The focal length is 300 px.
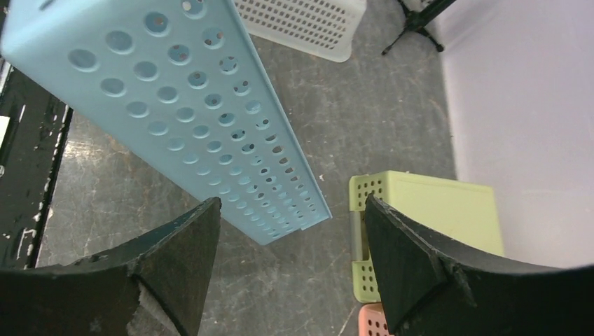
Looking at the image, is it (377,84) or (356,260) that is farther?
(377,84)

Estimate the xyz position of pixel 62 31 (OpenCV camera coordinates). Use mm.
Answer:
(-76, -45, 99)

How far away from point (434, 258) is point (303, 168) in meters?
0.151

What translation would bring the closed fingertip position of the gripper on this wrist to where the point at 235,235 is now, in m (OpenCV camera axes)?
(-0.081, 0.074, 0.264)

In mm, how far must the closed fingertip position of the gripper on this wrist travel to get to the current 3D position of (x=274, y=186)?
78

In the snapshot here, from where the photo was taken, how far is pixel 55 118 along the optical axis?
0.351 meters

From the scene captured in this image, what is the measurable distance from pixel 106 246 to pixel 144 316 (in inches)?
12.90

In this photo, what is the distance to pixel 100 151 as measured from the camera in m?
0.364

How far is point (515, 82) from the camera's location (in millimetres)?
610

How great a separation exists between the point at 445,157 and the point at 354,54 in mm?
299

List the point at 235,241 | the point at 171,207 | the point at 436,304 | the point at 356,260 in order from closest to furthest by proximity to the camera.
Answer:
the point at 436,304 < the point at 171,207 < the point at 235,241 < the point at 356,260

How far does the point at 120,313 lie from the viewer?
0.064m

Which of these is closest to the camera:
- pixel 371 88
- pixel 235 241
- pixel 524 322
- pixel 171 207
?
pixel 524 322

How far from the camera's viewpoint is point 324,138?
0.524 meters

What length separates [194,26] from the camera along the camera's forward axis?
0.111 metres

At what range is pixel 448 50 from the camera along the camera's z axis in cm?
75.8

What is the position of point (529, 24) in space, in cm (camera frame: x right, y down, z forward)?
(47.2, -29.2, 60.6)

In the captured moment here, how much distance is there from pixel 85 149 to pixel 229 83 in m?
0.313

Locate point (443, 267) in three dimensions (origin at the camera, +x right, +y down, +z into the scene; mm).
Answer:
(35, 23, 71)

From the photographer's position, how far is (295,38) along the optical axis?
21.04 inches

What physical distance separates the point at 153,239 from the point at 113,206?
31.8 centimetres

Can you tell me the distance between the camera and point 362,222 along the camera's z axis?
1.620 feet

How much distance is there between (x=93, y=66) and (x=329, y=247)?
42.0 cm

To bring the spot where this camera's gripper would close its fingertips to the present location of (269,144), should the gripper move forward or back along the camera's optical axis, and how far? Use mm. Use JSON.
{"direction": "forward", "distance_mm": 32}

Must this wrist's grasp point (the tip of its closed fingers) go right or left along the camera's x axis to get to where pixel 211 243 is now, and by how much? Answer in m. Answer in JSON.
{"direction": "left", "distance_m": 0.035}

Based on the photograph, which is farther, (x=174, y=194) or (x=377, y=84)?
(x=377, y=84)

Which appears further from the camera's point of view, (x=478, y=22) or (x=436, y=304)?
(x=478, y=22)
